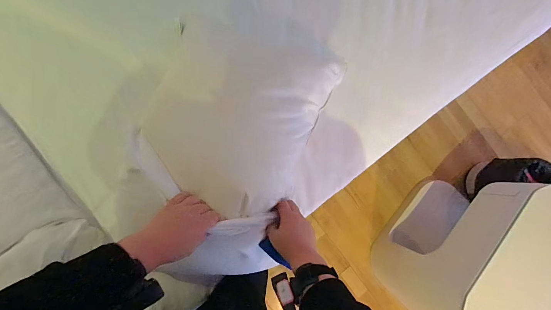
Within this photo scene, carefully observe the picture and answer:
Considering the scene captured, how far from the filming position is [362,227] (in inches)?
51.66

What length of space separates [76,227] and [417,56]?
1.058 metres

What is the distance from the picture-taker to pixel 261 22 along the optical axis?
850mm

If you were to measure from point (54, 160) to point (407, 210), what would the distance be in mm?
1351

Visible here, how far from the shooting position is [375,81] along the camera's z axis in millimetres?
815

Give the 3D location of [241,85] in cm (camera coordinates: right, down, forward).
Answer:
(-7.4, -15.1, 60.8)

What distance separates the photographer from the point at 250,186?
565mm

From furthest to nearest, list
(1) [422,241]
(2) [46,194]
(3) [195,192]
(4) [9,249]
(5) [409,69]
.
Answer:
(1) [422,241]
(5) [409,69]
(2) [46,194]
(4) [9,249]
(3) [195,192]

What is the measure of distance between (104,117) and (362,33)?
0.806 m

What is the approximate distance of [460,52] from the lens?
0.867 metres

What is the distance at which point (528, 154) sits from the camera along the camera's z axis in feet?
4.651

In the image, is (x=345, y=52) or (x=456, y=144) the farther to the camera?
(x=456, y=144)

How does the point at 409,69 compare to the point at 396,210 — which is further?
the point at 396,210

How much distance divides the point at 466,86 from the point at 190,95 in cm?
84.7

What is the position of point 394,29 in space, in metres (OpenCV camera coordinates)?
(0.373, -0.392, 0.873)

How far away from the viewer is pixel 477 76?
896 millimetres

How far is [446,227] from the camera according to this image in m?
1.231

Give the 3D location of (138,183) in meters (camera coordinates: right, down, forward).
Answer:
(-0.278, 0.058, 0.566)

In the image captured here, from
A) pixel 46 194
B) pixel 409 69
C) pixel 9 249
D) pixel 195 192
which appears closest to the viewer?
pixel 195 192

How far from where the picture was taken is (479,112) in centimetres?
142.5

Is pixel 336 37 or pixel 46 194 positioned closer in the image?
pixel 46 194

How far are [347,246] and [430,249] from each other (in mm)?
344

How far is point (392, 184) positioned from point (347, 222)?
0.282 meters
